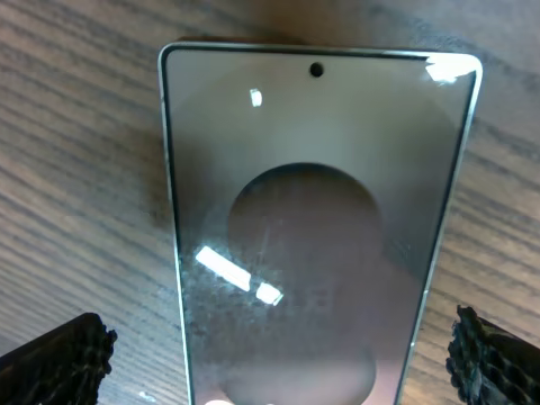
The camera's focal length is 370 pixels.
Query: Could you tell me how far apart the point at column 493, row 187 and the point at column 19, row 322 really are? Answer in a sentence.
Result: Taking depth into account, the point at column 493, row 187 and the point at column 19, row 322 are 175 mm apart.
Query: What's the distance to the point at column 38, row 215 from the camera position? Answer in a sentence.
Result: The range from the camera to the point at column 38, row 215 is 122 mm.
Query: How far is the point at column 321, row 54 to the point at column 38, row 215? Answer in a sentence.
Result: A string stretched from the point at column 321, row 54 to the point at column 38, row 215 would measure 103 mm.
Query: Estimate how far from the lens the point at column 5, row 323 is. Answer in a sentence.
Result: The camera is separated from the point at column 5, row 323 by 142 mm.
Query: Please report the distance between the lens and the point at column 19, row 322. Answer in a sentence.
Result: The camera sees the point at column 19, row 322 at a depth of 141 mm.
